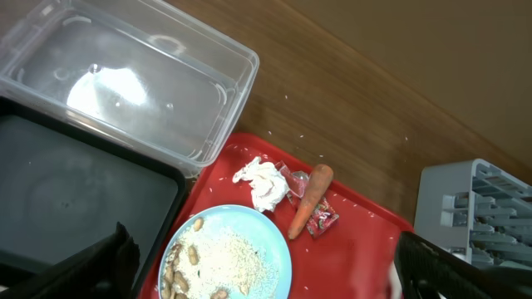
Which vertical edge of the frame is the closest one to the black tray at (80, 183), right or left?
Left

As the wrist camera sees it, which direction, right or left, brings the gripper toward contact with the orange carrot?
Right

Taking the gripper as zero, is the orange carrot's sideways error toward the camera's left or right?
Right

